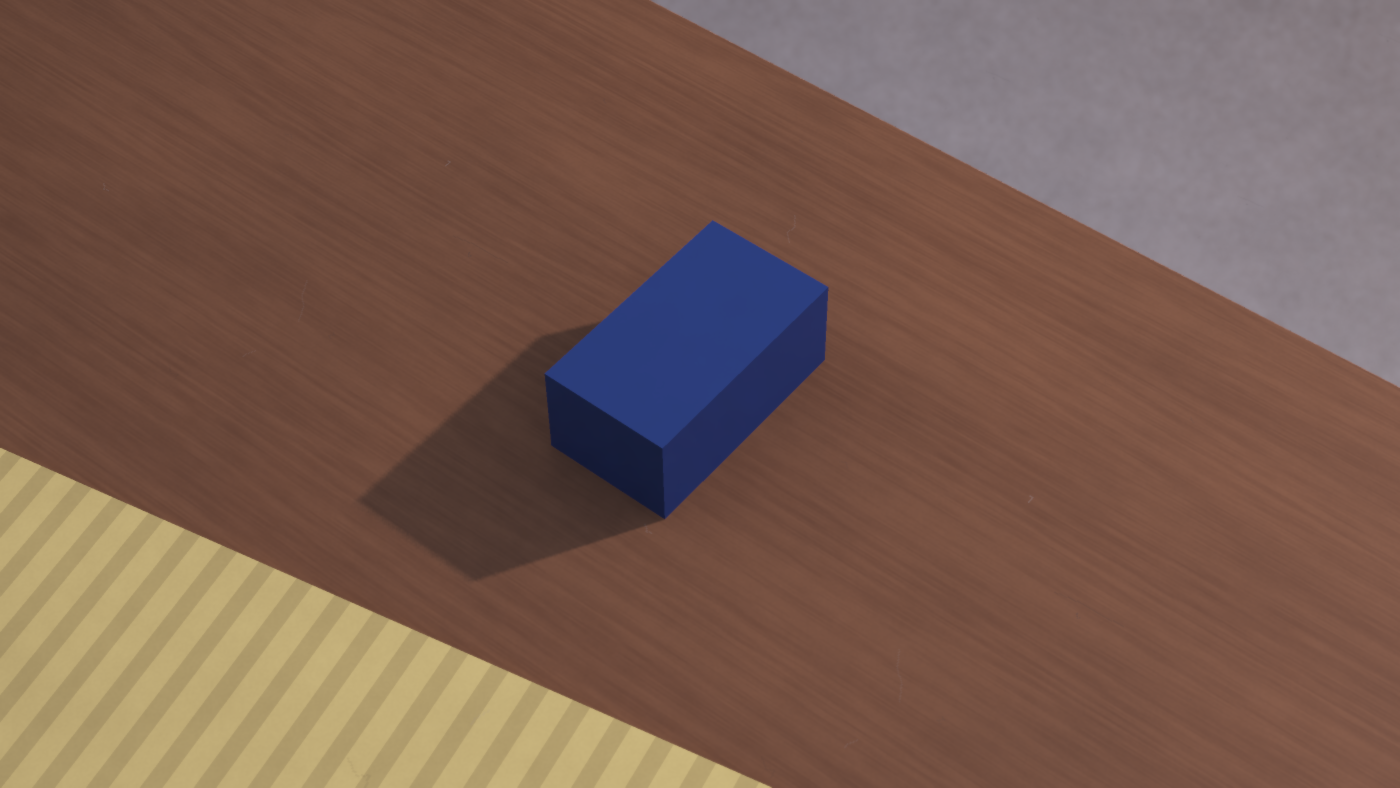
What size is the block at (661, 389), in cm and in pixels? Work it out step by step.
Physical size: about 6.4 cm
Edge pixels: (585, 466), (787, 264)
Size in the image = sqrt((787 - 585)^2 + (466 - 264)^2) = 286 px
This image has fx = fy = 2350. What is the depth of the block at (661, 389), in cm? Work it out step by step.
Distance = focal length * physical size / size in the image = 2350 * 6.4 / 286 = 52.6 cm
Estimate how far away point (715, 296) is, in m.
0.521
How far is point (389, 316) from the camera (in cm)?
55.2
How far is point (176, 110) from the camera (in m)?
0.597
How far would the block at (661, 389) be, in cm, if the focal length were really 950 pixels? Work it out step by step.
Distance = focal length * physical size / size in the image = 950 * 6.4 / 286 = 21.3 cm
